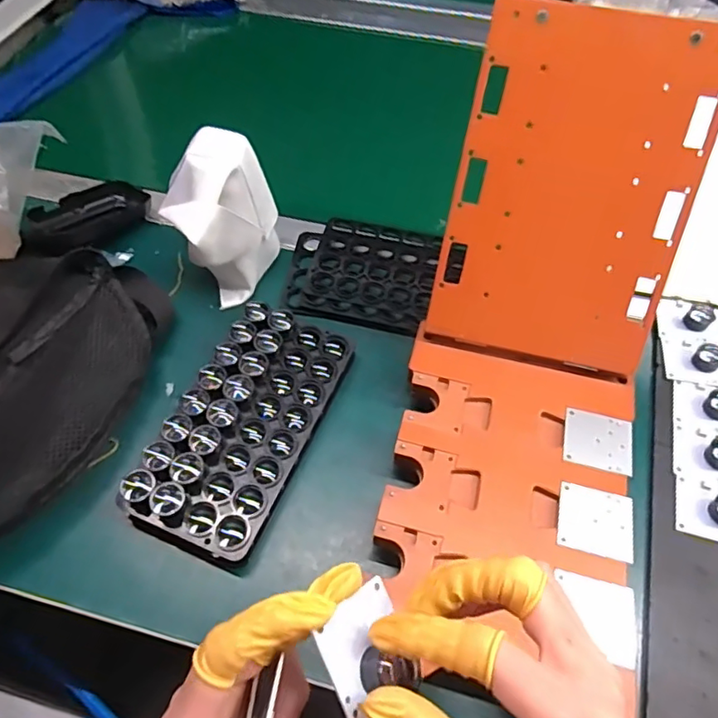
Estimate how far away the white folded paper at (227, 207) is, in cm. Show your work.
Opposite edges: (185, 149), (265, 272)
Real span ≈ 12.6 cm
Apparent span = √((265 − 185)² + (272 − 149)²) = 147 px
Focal length ≈ 560 px
Depth = focal length × real span ÷ apparent span = 560 × 12.6 ÷ 147 = 48.0 cm
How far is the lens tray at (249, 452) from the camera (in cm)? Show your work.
Opposite edges: (293, 314), (172, 544)
Real span ≈ 19.6 cm
Apparent span = √((293 − 172)² + (544 − 314)²) = 260 px
Depth = focal length × real span ÷ apparent span = 560 × 19.6 ÷ 260 = 42.2 cm
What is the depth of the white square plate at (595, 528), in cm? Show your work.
Opposite edges: (562, 483), (631, 563)
Real span ≈ 7.0 cm
Apparent span = √((631 − 562)² + (563 − 483)²) = 106 px
Depth = focal length × real span ÷ apparent span = 560 × 7.0 ÷ 106 = 37.0 cm
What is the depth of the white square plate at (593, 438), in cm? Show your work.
Opposite edges: (563, 434), (632, 449)
Real span ≈ 5.1 cm
Apparent span = √((632 − 563)² + (449 − 434)²) = 71 px
Depth = focal length × real span ÷ apparent span = 560 × 5.1 ÷ 71 = 40.2 cm
